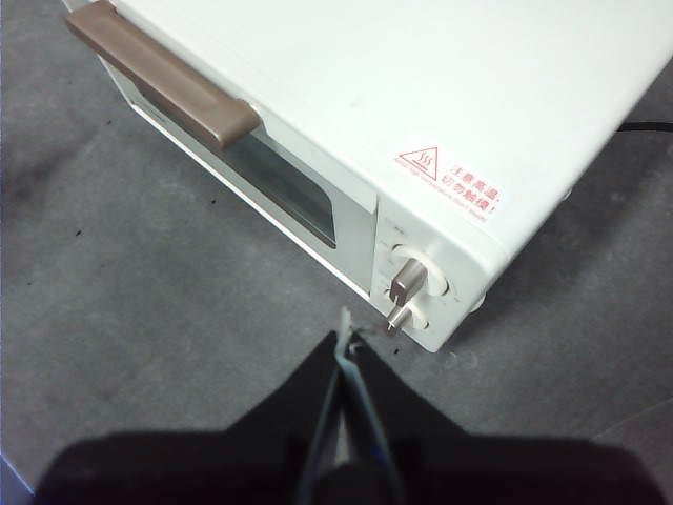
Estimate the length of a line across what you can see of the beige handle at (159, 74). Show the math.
Real size ≈ 2.7 cm
Endpoints: (145, 94), (173, 55)
Size in pixels = √((173 - 145)² + (94 - 55)²) = 48 px
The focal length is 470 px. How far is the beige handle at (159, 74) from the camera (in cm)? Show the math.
Distance = focal length · real size / size in pixels = 470 · 2.7 / 48 = 26.4 cm
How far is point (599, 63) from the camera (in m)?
0.240
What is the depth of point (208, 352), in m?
0.385
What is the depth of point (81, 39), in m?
0.281
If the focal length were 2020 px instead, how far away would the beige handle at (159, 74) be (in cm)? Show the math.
Distance = focal length · real size / size in pixels = 2020 · 2.7 / 48 = 113.6 cm
